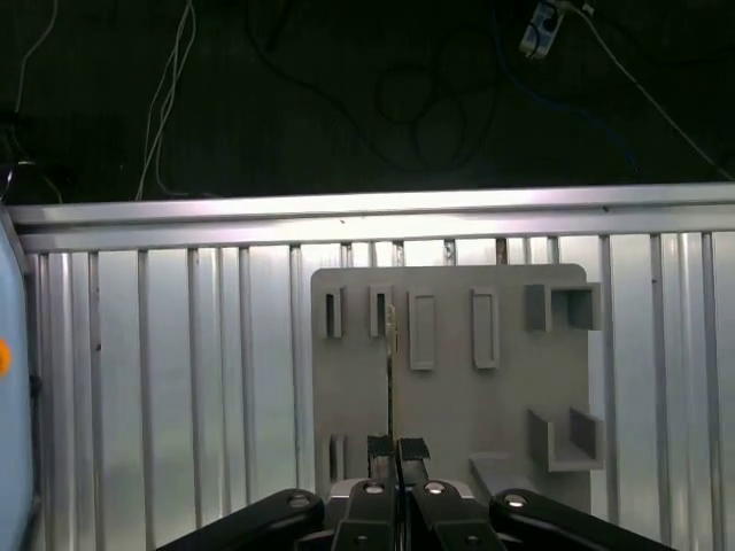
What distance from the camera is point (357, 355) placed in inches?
13.52

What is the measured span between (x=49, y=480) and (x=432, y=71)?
1.173 m

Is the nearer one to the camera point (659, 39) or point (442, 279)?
point (442, 279)

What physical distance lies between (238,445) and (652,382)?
12.76 inches

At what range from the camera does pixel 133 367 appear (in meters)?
0.353

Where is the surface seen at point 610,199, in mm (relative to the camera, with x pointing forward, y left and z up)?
(349, -189, 64)

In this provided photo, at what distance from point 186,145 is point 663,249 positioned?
3.781 ft

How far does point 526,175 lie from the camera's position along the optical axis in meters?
1.186

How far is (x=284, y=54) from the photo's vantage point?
1.192 metres

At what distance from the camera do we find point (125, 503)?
1.156 ft

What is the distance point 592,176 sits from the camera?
3.891 feet

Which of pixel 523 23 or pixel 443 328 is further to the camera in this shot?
pixel 523 23

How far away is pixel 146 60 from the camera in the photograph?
3.967 feet

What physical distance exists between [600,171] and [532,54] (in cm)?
35.3

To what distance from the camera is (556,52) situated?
118.6 cm

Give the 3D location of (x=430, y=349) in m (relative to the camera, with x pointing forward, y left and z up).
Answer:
(0.333, -0.047, -0.049)

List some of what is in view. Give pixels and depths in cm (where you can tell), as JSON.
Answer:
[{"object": "green ram stick", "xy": [391, 367]}, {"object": "gray holder plate", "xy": [459, 402], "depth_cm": 34.1}, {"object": "ribbed table", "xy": [173, 380], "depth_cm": 35.2}]
